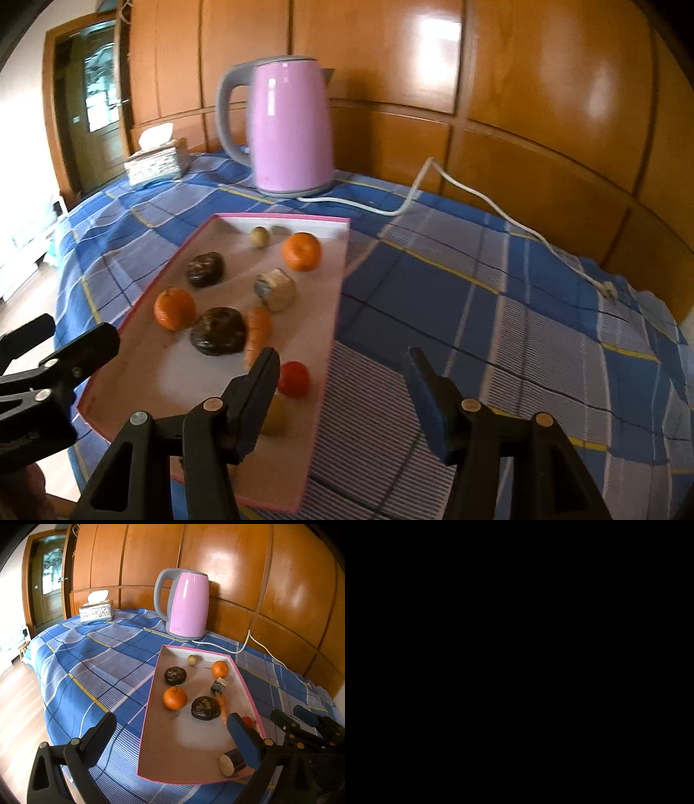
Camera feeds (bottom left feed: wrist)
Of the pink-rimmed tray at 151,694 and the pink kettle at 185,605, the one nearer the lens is the pink-rimmed tray.
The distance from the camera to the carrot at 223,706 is 215 millimetres.
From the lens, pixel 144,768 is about 137 millimetres away.
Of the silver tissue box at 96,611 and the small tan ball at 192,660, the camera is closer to the small tan ball.
